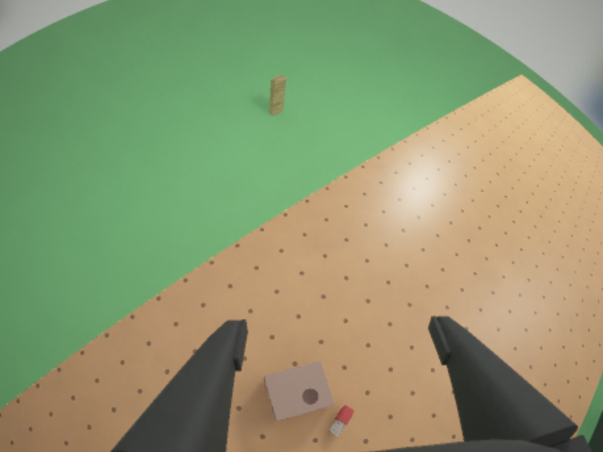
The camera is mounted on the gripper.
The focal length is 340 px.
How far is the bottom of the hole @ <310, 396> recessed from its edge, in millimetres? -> 9
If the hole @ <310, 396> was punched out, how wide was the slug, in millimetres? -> 17
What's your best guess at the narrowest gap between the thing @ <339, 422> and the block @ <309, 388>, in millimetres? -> 12
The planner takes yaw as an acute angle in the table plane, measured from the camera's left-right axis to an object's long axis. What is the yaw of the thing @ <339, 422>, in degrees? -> 57
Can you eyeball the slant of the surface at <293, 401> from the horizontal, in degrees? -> 0
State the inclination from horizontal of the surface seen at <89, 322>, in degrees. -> 0
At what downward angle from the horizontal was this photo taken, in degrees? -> 56
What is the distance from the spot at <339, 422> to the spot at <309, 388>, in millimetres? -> 54
